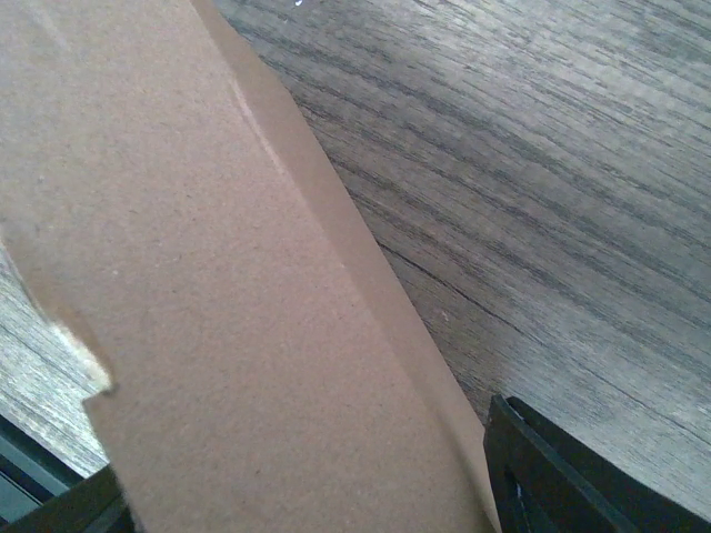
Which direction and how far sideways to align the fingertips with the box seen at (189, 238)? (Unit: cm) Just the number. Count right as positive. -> -3.0
